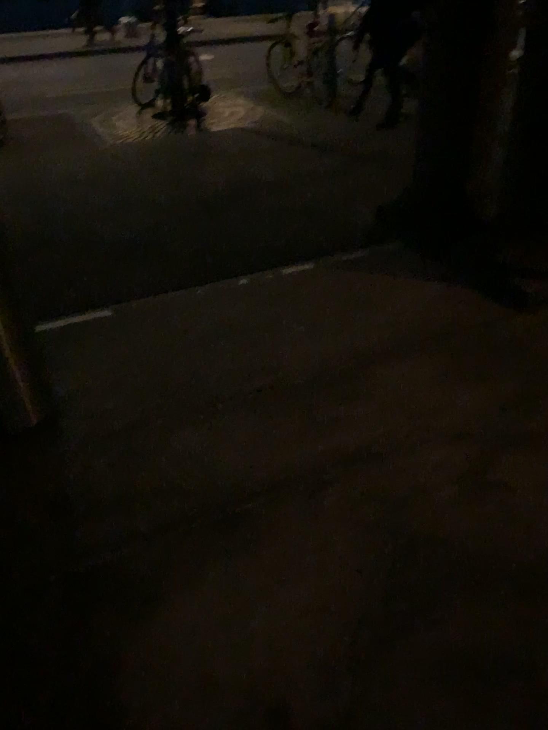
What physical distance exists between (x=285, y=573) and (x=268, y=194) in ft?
12.3

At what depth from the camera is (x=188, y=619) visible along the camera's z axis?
152 centimetres

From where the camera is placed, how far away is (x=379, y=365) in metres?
2.39

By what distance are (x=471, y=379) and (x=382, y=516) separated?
0.78m

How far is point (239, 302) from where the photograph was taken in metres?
2.89

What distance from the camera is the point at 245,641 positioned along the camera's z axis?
1.46 m

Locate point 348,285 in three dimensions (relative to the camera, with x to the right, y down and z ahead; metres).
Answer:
(0.37, -0.36, 3.00)

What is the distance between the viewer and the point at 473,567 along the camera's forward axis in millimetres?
1610

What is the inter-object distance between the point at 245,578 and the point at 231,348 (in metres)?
1.13

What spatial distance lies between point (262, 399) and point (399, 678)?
109 cm

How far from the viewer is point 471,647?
1429mm

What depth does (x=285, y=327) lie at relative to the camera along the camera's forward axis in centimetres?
267

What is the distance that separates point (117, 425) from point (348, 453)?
0.83 m

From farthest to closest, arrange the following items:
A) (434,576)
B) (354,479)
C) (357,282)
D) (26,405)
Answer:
1. (357,282)
2. (26,405)
3. (354,479)
4. (434,576)

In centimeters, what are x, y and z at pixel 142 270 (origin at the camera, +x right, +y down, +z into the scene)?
(-78, -52, 362)

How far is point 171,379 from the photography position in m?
2.38

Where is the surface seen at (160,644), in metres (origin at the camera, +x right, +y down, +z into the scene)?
(-0.27, 0.70, 1.46)

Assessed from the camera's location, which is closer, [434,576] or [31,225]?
[434,576]

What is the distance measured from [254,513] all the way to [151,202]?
3.51 meters

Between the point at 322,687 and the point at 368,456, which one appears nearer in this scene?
the point at 322,687

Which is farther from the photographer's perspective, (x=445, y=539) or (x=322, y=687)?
(x=445, y=539)

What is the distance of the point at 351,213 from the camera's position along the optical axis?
438 centimetres

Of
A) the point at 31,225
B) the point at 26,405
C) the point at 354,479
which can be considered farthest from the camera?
the point at 31,225
